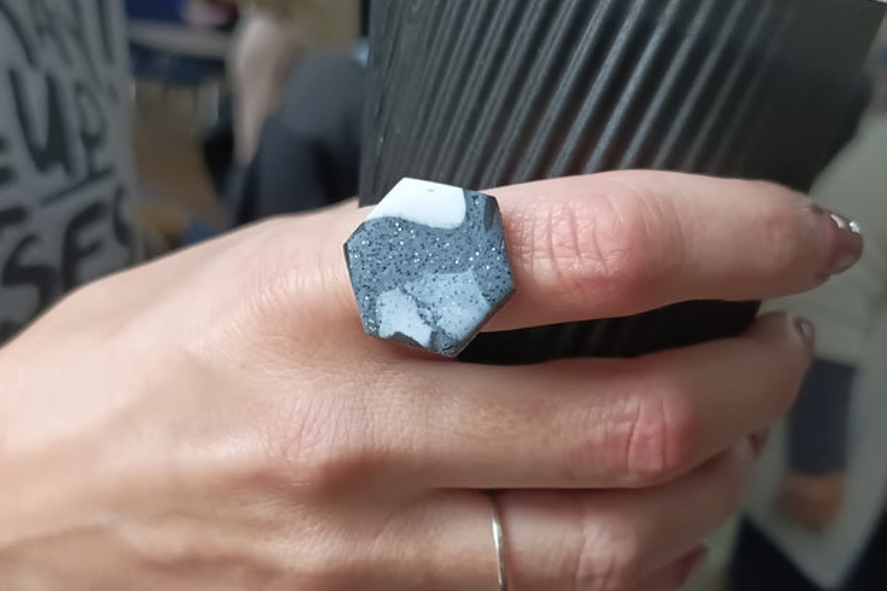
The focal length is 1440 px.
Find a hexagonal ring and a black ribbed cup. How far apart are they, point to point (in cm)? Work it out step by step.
Hexagonal ring: pixel (430, 267), depth ≈ 21.1 cm
Black ribbed cup: pixel (595, 84), depth ≈ 22.3 cm
Difference in the image plane ≈ 3.9 cm
Depth difference = 22.3 − 21.1 = 1.2 cm
Total distance = √(difference in the image plane² + depth difference²) = √(3.9² + 1.2²) = 4.1 cm
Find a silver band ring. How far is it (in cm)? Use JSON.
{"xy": [503, 570], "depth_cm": 23.7}
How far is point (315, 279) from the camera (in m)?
0.217
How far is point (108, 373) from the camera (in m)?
0.242
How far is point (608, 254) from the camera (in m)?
0.208
